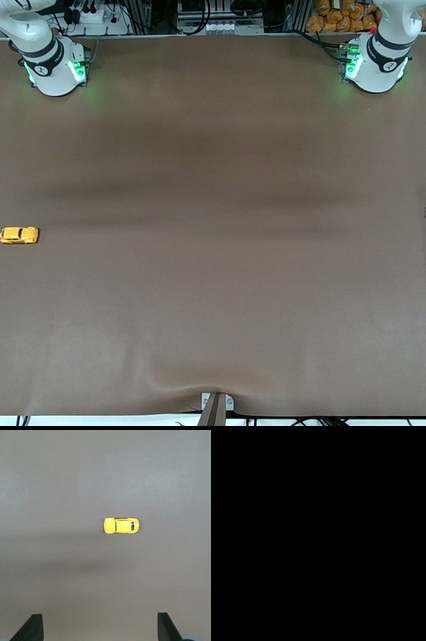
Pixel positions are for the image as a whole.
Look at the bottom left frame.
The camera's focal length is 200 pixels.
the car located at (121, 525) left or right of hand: right
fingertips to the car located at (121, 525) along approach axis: 40.0cm
